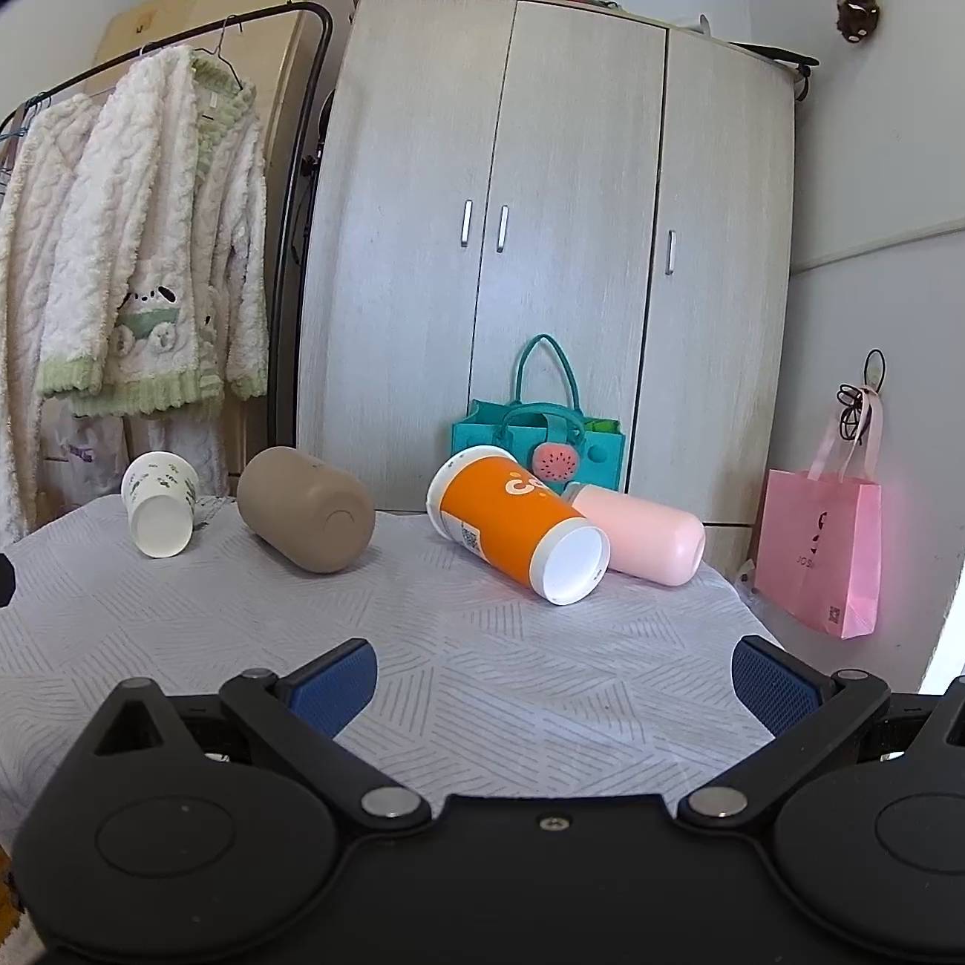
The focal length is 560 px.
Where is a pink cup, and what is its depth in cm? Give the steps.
Pixel: (658, 544)
Edges: (619, 571), (640, 500)
Apparent span = √((640 − 619)² + (571 − 500)²) = 74 px
Real span ≈ 5.9 cm
Depth = focal length × real span ÷ apparent span = 560 × 5.9 ÷ 74 = 44.6 cm
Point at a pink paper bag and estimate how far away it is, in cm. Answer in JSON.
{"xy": [819, 527], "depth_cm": 93.6}
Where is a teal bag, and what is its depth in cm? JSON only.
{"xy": [560, 444], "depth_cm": 93.2}
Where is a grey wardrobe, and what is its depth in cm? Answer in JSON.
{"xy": [584, 175], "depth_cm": 100.0}
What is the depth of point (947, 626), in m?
0.670
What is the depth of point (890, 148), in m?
0.744
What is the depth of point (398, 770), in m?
0.203
